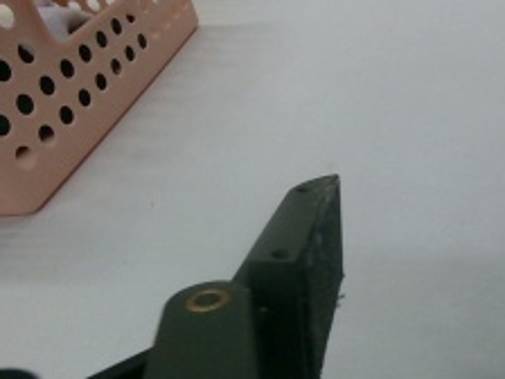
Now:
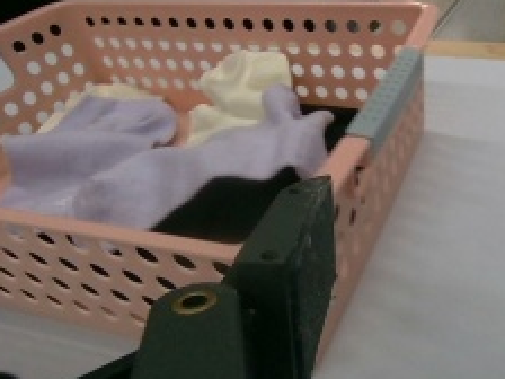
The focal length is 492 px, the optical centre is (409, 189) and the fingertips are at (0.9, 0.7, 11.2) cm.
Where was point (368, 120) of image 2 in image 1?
out of view
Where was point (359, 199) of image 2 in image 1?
[70, 51]
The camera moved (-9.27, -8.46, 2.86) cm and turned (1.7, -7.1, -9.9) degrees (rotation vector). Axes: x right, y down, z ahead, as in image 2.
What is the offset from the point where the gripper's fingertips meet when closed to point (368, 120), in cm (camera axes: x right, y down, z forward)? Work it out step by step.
In image 1: out of view, so can't triangulate
Estimated depth ≈ 19.0 cm
Right of the camera = (x − centre x) × depth / focal length = (368 − 409) × 19.0 / 492 = -1.6 cm
Down from the camera = (y − centre y) × depth / focal length = (120 − 189) × 19.0 / 492 = -2.7 cm
From the fingertips = (right, down, depth) − fingertips = (-1.6, -2.7, 19.0) − (0.9, 0.7, 11.2) = (-2.5, -3.4, 7.8) cm
Would closing now pinch that exact spot? no
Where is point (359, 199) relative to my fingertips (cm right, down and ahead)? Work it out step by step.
In image 1: (70, 51)
Lens distortion: small
Without the rotation = (70, 51) rotated by (-1.7, 7.1, 9.9) degrees = (180, 29)
Disparity in x = 180 − 359 = -179 px
Pixels from centre = 180 − 409 = -229 px
Depth = (focal length × move right − pixels from centre × move ahead) / disparity = (492 × (-9.27) − (-229) × 2.86) / (-179) = (-4560.84 − (-654.94)) / (-179) = -3905.9 / (-179) = 21.8 cm
Right of the camera = (x − centre x) × depth / focal length = (359 − 409) × 21.8 / 492 = -2.2 cm
Down from the camera = (y − centre y) × depth / focal length = (199 − 189) × 21.8 / 492 = 0.4 cm
From the fingertips = (right, down, depth) − fingertips = (-2.2, 0.4, 21.8) − (0.9, 0.7, 11.2) = (-3.1, -0.3, 10.6) cm
Would closing now pinch that exact spot? no
